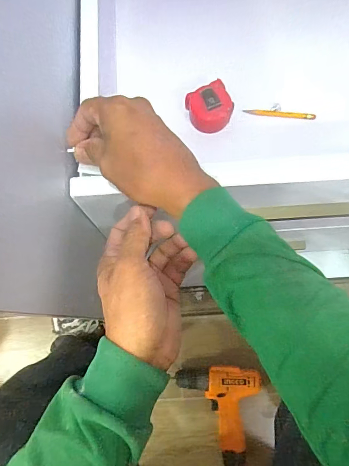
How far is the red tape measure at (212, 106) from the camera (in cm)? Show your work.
Edge pixels: (199, 87), (221, 130)
True size ≈ 7.2 cm
Size in pixels = √((221 − 199)² + (130 − 87)²) = 48 px
Focal length ≈ 350 px
Distance from the camera = focal length × true size ÷ size in pixels = 350 × 7.2 ÷ 48 = 52.5 cm
